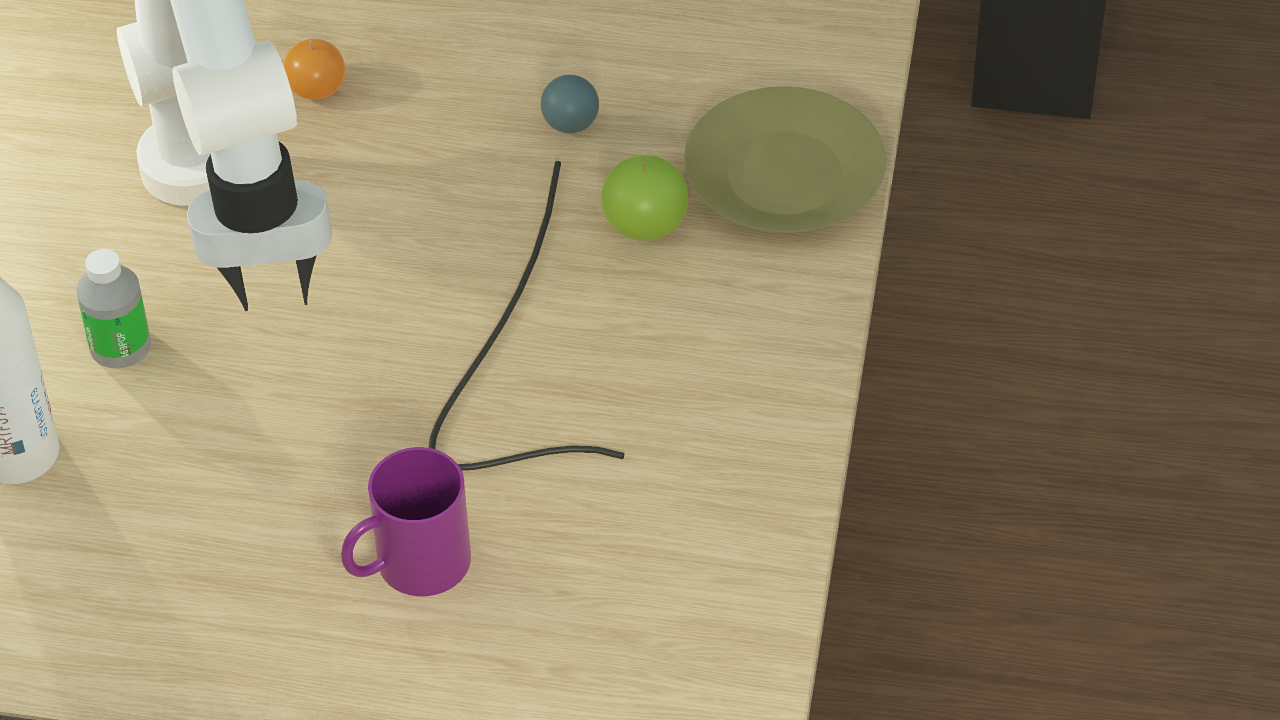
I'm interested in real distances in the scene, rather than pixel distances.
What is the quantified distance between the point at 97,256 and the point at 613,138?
0.53m

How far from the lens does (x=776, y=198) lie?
9.854 ft

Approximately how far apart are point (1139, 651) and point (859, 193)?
0.73 metres

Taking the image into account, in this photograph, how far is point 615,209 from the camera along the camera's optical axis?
2.93m

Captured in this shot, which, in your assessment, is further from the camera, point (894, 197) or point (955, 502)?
point (894, 197)

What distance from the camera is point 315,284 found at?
9.669 ft

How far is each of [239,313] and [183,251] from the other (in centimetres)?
9.8

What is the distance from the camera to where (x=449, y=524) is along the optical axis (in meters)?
2.65

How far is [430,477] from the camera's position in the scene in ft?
8.90

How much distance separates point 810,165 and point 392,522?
62.6 cm

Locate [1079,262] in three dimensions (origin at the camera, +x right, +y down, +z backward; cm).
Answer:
(52.7, -11.7, -379.3)

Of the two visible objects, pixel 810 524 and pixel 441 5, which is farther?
pixel 441 5

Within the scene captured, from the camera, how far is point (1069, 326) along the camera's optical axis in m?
3.73

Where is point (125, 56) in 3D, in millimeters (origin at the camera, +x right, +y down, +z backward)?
(-475, -280, -2919)

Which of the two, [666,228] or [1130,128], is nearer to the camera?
[666,228]

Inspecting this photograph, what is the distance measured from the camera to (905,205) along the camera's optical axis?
151.86 inches

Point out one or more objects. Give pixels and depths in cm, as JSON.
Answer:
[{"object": "mug", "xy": [415, 523], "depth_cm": 263.6}]

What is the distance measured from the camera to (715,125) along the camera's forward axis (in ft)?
10.00
